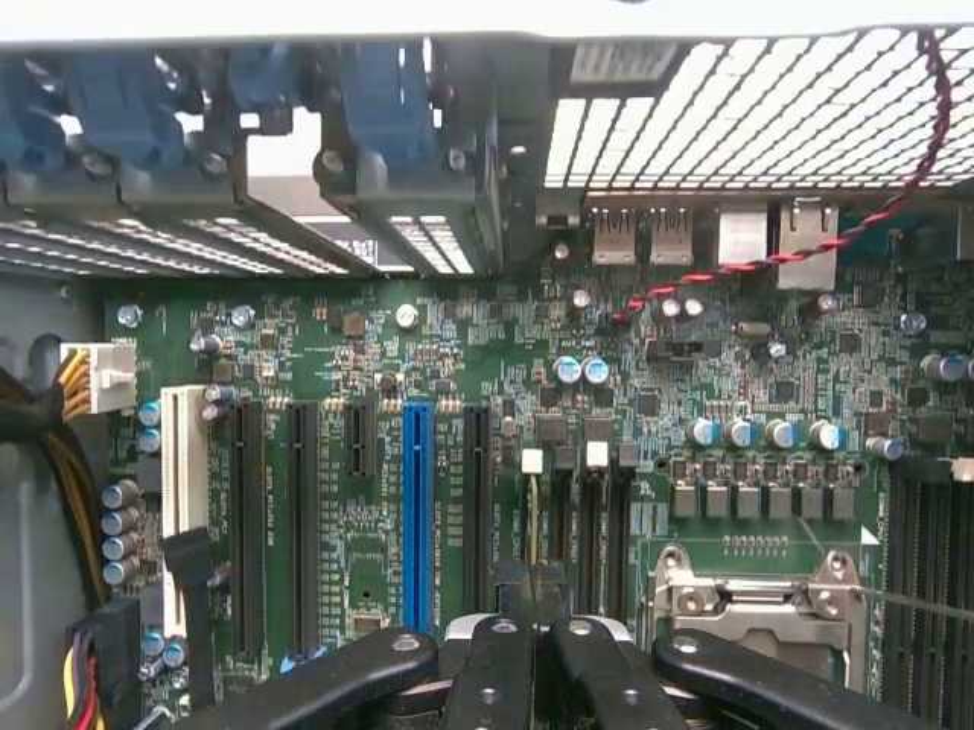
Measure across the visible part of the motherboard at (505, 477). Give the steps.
Real size ~ 26.4 cm
Endpoints: (136, 481), (894, 473)
Size in the image = sqrt((894 - 136)**2 + (481 - 473)**2) = 758 px
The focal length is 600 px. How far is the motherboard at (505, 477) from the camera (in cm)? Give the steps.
Distance = focal length * real size / size in the image = 600 * 26.4 / 758 = 20.9 cm
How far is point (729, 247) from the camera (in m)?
0.175
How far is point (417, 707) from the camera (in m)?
0.087
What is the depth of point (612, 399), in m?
0.206
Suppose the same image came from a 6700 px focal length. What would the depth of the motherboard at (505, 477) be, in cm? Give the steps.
Distance = focal length * real size / size in the image = 6700 * 26.4 / 758 = 233.4 cm
